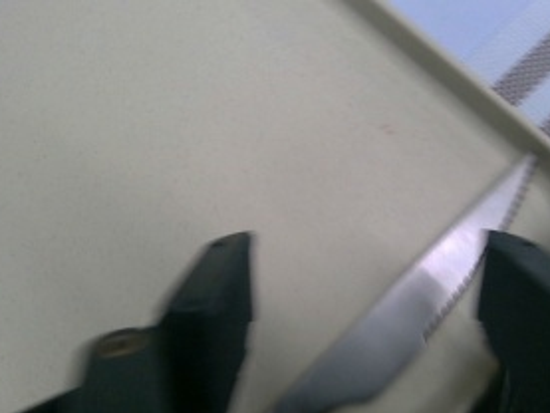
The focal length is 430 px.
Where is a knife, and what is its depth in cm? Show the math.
Location: (366, 358)
Opposite edges: (368, 314), (411, 358)
Apparent span = √((411 - 368)² + (358 - 314)²) = 62 px
Real span ≈ 2.0 cm
Distance from the camera = focal length × real span / apparent span = 430 × 2.0 / 62 = 13.9 cm
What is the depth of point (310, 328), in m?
0.145
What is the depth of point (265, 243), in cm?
15.3
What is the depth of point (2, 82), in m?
0.175
